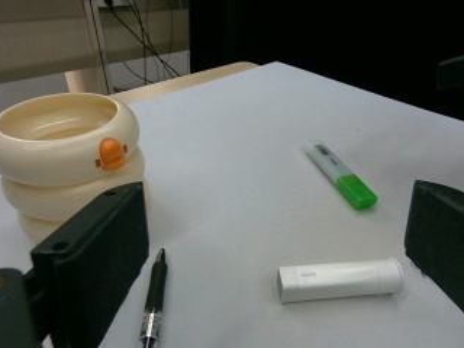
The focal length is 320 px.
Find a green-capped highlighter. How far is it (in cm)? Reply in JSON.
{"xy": [341, 174], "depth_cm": 32.9}
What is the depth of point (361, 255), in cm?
26.3
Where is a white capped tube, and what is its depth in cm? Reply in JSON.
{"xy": [340, 280], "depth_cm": 22.2}
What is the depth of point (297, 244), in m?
0.269
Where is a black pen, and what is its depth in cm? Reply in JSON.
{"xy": [154, 300], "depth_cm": 20.9}
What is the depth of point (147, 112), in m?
0.461
